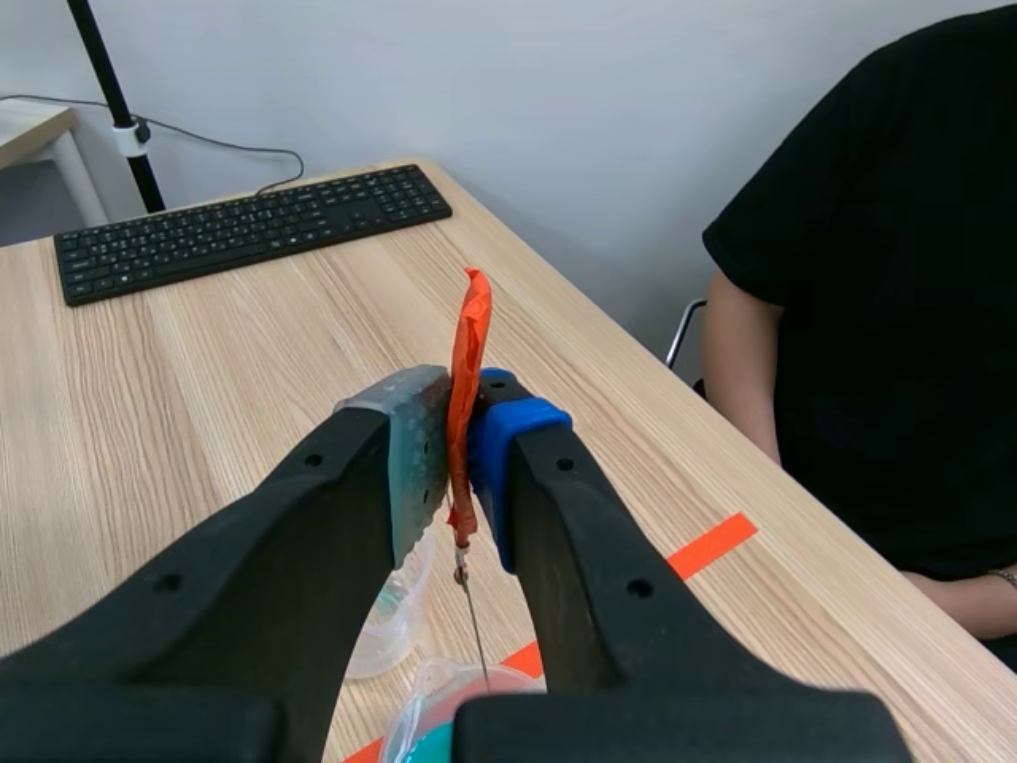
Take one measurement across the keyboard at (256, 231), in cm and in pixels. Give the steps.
Physical size ≈ 41.3 cm
Opposite edges: (59, 271), (439, 195)
Size in the image = √((439 − 59)² + (271 − 195)²) = 388 px
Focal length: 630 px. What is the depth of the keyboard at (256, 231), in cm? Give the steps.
Depth = focal length × physical size ÷ size in the image = 630 × 41.3 ÷ 388 = 67.1 cm
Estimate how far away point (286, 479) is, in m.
0.082
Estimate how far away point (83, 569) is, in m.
0.419
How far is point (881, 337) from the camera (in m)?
0.568
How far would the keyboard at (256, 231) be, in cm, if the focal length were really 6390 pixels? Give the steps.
Depth = focal length × physical size ÷ size in the image = 6390 × 41.3 ÷ 388 = 680.2 cm
